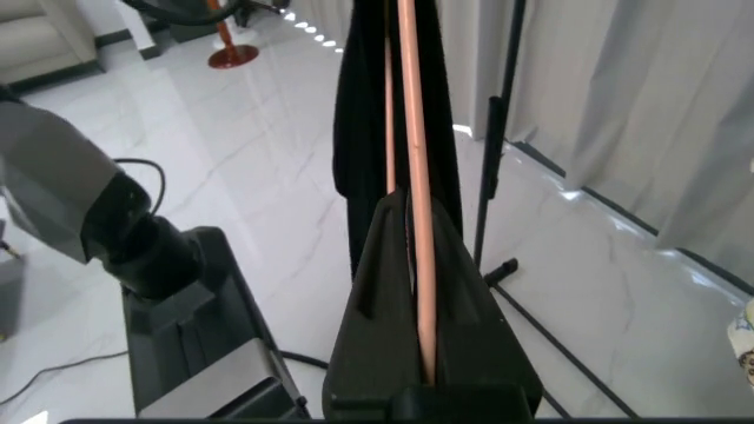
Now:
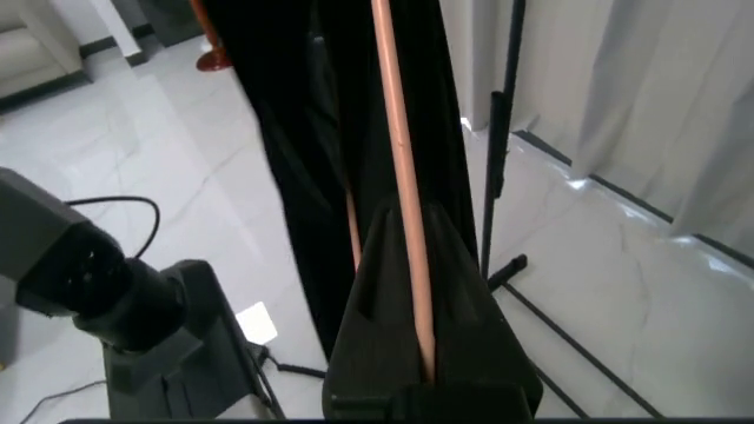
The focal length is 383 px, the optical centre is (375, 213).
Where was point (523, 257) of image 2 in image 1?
[514, 261]
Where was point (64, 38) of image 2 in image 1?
[81, 28]
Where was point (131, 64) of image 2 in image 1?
[144, 57]
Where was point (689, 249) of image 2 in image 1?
[673, 262]
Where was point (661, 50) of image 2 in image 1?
[654, 70]
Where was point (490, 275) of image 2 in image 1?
[483, 276]
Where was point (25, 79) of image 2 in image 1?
[40, 65]
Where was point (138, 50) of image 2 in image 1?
[152, 43]
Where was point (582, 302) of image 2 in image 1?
[568, 306]
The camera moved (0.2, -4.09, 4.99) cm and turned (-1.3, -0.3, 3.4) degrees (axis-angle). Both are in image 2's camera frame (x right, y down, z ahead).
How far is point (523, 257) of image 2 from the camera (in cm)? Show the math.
In image 1: (514, 261)
Lens distortion: small
Corrected for the turn = (514, 261) rotated by (1.3, 0.3, -3.4) degrees = (518, 244)
Shift in y = 244 − 257 = -13 px
Pixels from centre = 244 − 213 = 31 px
Depth = (focal length × move down − pixels from centre × move ahead) / shift = (383 × (-4.09) − 31 × 4.99) / (-13) = (-1566.47 − 154.69) / (-13) = -1721.16 / (-13) = 132.4 cm
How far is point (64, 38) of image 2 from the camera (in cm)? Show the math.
In image 1: (81, 28)
Lens distortion: small
Corrected for the turn = (81, 28) rotated by (1.3, 0.3, -3.4) degrees = (70, 36)
Shift in x = 70 − 64 = 6 px, too small to triangulate
Depth ≈ 287.6 cm
